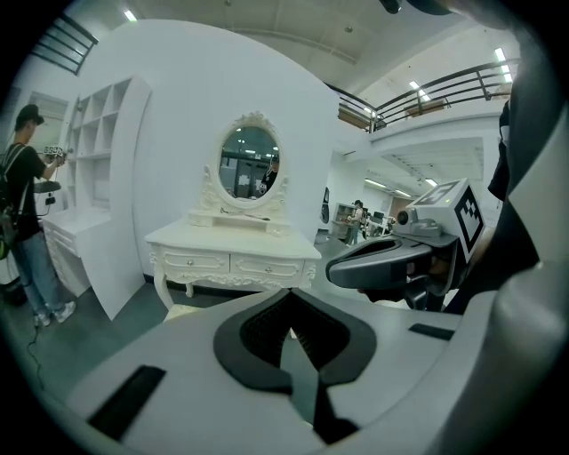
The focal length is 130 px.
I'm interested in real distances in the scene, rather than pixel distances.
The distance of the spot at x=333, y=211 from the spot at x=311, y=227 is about 2.79 m.
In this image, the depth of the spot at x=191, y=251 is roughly 0.59 m.
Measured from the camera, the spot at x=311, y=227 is 1.11 m away.
